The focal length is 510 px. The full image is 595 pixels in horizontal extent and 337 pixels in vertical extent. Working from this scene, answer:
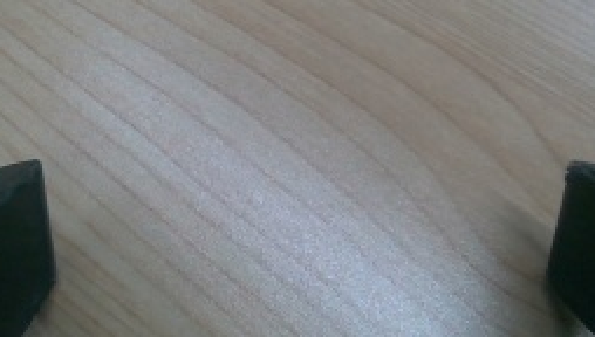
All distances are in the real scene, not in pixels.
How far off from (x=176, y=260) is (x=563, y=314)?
7.2 cm

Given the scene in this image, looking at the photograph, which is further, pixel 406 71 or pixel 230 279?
pixel 406 71

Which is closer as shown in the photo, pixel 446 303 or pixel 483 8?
pixel 446 303

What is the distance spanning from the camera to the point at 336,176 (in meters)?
0.106

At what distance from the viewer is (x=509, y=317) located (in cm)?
9.8

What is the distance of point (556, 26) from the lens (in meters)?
0.127

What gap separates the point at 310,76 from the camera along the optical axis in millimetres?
116

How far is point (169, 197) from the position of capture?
0.101 metres

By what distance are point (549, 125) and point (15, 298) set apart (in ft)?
0.357

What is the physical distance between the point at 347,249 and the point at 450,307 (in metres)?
0.021

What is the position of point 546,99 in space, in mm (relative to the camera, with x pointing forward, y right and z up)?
(118, 55, 16)

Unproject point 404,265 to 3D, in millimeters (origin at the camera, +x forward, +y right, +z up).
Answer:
(100, 20, -18)

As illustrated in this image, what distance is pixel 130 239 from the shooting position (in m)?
0.097

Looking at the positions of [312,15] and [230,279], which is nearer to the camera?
[230,279]

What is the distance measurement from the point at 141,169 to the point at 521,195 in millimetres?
78

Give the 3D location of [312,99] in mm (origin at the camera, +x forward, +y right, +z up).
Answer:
(113, 3, 15)

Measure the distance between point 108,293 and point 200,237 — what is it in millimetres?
20

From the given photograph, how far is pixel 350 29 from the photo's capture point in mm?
122

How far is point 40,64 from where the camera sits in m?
0.112

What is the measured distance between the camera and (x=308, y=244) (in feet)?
0.328

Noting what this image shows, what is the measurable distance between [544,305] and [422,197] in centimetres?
2.9
